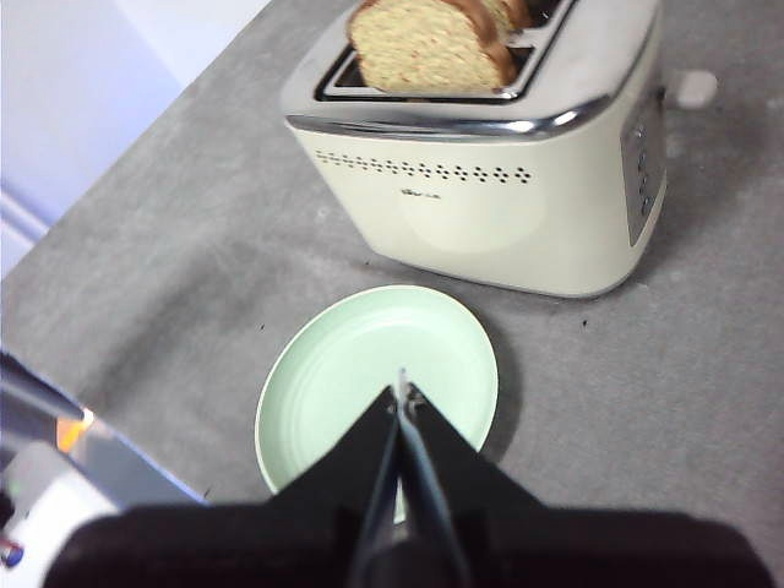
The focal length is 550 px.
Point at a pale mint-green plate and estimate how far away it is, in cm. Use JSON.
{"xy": [352, 349], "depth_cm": 47.7}
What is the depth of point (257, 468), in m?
0.450
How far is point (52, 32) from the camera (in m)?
1.233
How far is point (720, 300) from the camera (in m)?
0.386
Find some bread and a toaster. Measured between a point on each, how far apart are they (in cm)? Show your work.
Bread: at (418, 45), depth ≈ 34.2 cm
Toaster: at (527, 184), depth ≈ 32.5 cm
Gap in the image plane ≈ 10.9 cm
Depth gap = 34.2 - 32.5 = 1.7 cm
Total distance = sqrt(gap in the image plane^2 + depth gap^2) = sqrt(10.9^2 + 1.7^2) = 11.0 cm
